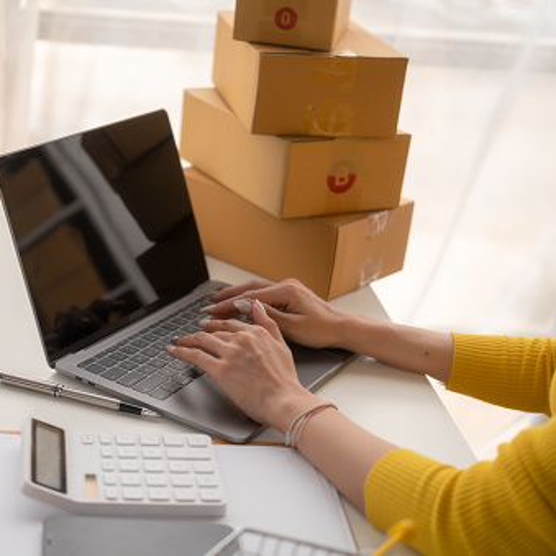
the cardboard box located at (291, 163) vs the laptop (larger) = laptop
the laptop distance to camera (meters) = 1.3
